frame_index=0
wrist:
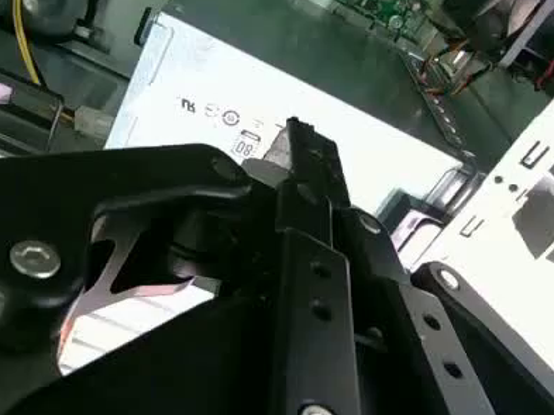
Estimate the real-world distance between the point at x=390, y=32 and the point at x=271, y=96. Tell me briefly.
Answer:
Roughly 0.163 m.
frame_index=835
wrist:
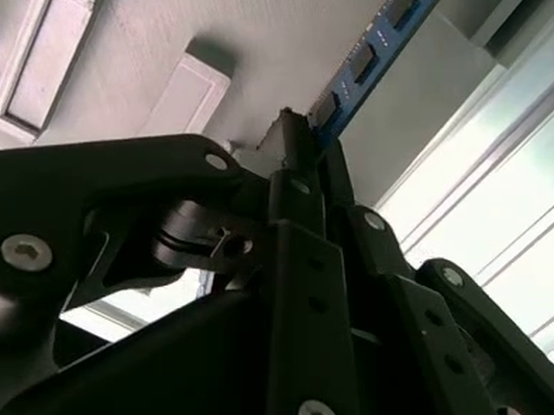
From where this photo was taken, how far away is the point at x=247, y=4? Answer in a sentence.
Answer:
It's 0.174 m away.
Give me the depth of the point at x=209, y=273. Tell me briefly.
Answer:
0.109 m, roughly.
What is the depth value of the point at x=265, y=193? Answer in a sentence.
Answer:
The camera is 0.120 m from the point at x=265, y=193.
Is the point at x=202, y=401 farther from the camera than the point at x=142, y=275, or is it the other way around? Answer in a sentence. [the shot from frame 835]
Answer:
The point at x=142, y=275 is the more distant one.
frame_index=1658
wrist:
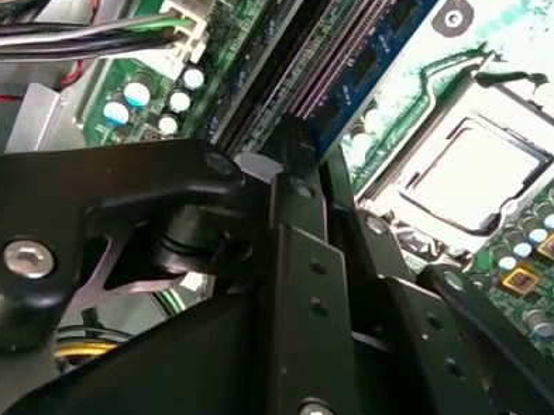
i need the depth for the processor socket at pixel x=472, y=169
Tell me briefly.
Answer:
About 0.182 m.
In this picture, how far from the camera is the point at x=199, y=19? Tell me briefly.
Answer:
Somewhere near 0.139 m.
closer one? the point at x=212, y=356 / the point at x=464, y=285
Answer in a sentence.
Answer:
The point at x=212, y=356 is closer.
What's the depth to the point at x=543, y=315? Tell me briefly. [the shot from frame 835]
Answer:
Maybe 0.253 m.
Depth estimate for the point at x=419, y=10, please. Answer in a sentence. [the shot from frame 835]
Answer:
I'd estimate 0.134 m.
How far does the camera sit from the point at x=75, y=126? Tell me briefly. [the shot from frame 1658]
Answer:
Estimated at 0.191 m.
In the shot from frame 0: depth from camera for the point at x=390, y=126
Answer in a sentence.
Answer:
Its depth is about 0.221 m.
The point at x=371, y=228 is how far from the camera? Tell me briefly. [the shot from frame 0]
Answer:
About 0.123 m from the camera.
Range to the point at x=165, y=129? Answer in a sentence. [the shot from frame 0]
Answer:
The depth is 0.222 m.
